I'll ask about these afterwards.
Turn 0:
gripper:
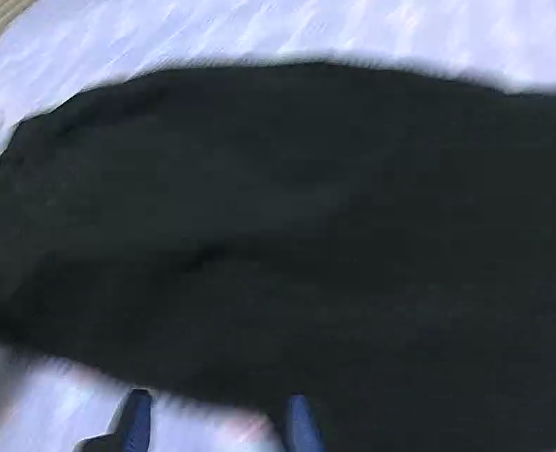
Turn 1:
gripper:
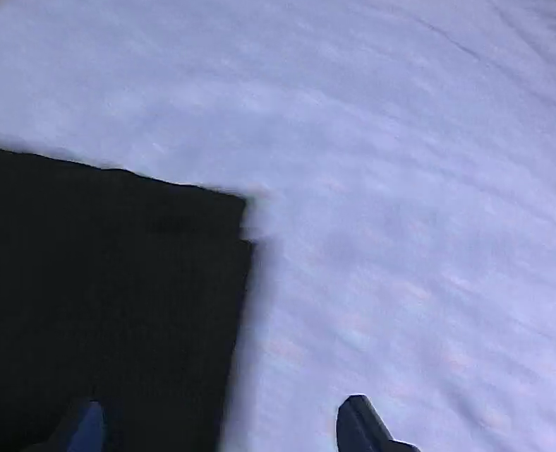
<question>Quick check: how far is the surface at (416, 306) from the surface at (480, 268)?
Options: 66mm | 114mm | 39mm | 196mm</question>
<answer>114mm</answer>
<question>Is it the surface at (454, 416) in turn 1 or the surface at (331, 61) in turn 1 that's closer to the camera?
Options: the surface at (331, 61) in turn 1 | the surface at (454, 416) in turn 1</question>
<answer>the surface at (454, 416) in turn 1</answer>
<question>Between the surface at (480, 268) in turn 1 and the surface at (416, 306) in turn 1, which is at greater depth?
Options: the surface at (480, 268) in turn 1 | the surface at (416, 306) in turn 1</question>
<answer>the surface at (480, 268) in turn 1</answer>
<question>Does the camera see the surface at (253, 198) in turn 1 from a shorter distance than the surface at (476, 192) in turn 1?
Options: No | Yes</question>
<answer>Yes</answer>
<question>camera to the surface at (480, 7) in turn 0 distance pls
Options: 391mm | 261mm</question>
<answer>391mm</answer>
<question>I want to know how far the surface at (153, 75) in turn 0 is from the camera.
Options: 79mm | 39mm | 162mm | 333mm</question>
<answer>333mm</answer>
